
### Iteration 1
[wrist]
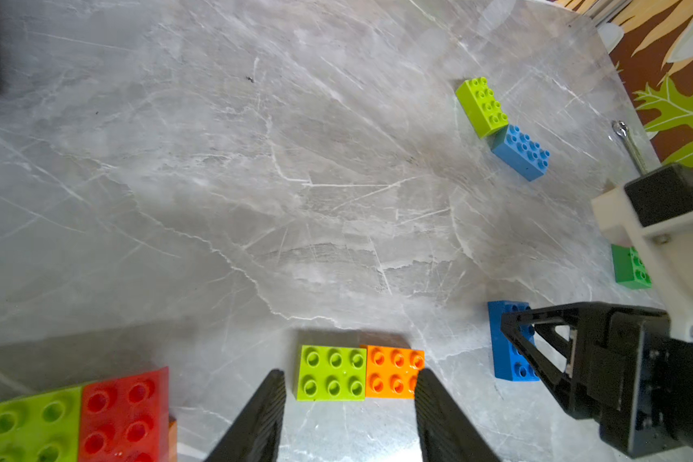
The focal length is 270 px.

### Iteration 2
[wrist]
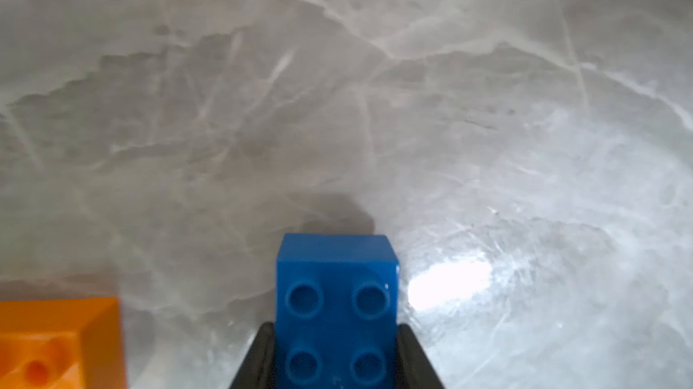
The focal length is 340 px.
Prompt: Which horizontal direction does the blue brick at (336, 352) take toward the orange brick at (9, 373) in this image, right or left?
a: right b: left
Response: b

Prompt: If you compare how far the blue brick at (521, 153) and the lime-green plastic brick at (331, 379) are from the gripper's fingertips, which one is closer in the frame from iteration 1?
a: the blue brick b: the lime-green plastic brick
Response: b

